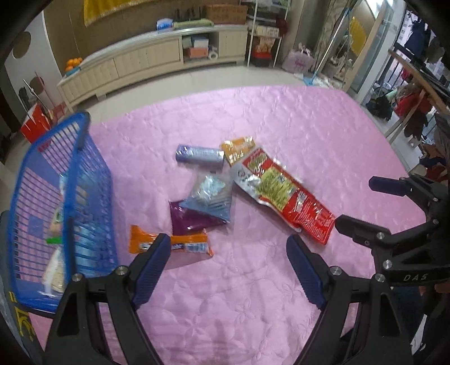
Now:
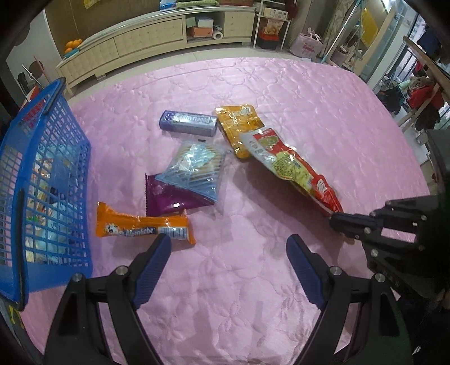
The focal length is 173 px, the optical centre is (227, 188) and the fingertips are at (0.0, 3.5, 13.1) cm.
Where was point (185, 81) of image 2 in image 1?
[192, 114]
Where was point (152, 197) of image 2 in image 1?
[177, 220]
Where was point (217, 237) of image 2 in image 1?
[230, 249]
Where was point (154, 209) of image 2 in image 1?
[179, 229]
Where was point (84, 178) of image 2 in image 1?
[109, 202]
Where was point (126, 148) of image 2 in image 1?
[146, 177]
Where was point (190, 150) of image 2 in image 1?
[205, 181]
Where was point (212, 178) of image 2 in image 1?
[225, 204]
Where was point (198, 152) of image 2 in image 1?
[212, 183]
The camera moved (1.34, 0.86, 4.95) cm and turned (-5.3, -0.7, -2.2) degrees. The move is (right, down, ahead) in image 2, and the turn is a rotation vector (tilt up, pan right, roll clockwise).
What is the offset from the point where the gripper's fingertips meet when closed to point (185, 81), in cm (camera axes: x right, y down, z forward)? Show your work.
Same point in image 1: (192, 114)
Lens distortion: too large to triangulate
Estimated depth ≈ 25.4 cm
Right of the camera ≈ -7.5 cm
Down from the camera ≈ -18.8 cm
From the fingertips = (right, down, depth) − fingertips = (-7.5, -18.8, 25.4) − (0.0, 3.5, 13.1) = (-7.5, -22.3, 12.3) cm
If I closed now, would that point be between the fingertips? no
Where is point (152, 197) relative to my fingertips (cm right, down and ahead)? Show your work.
Same point in image 1: (177, 220)
Lens distortion: too large to triangulate
Estimated depth ≈ 16.5 cm
Right of the camera ≈ -7.7 cm
Down from the camera ≈ 1.0 cm
From the fingertips = (right, down, depth) − fingertips = (-7.7, 1.0, 16.5) − (0.0, 3.5, 13.1) = (-7.7, -2.5, 3.4) cm
If I closed now, would that point be between the fingertips? no
